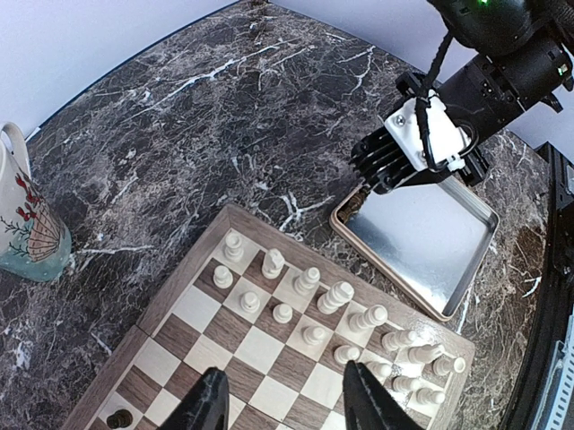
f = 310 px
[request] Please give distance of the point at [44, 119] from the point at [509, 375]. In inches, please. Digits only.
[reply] 28.6
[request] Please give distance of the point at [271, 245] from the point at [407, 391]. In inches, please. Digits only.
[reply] 7.1
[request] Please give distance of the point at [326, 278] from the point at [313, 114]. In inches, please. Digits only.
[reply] 9.0
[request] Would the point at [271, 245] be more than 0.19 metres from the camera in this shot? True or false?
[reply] True
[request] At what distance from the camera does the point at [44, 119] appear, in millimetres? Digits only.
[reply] 370
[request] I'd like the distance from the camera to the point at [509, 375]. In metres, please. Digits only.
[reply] 0.251
